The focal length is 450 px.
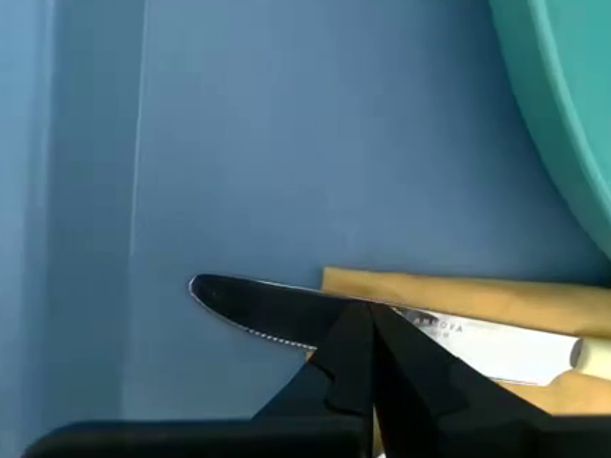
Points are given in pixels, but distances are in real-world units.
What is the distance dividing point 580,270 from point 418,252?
0.166ft

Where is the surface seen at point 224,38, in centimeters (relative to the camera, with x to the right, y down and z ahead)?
(-1.6, -3.7, 9.0)

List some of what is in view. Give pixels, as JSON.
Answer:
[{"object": "knife", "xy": [431, 330]}]

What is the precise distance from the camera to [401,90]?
0.103 metres

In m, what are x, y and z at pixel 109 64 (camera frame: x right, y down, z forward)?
(-0.035, -0.029, 0.083)

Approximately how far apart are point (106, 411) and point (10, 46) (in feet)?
0.225

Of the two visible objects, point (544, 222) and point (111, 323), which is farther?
point (544, 222)

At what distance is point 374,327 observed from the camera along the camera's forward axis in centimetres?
9.1

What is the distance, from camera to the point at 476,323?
0.108 metres

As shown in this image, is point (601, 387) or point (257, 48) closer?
point (257, 48)

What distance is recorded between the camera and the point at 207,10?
0.088 m

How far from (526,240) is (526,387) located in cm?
3.8

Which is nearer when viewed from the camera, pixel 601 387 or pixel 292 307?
pixel 292 307

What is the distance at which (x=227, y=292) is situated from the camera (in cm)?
9.4

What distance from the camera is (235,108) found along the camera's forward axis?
0.303 feet

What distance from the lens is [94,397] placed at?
8.9 cm

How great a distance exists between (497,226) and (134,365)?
3.56 inches

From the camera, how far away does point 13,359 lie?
8.0 centimetres
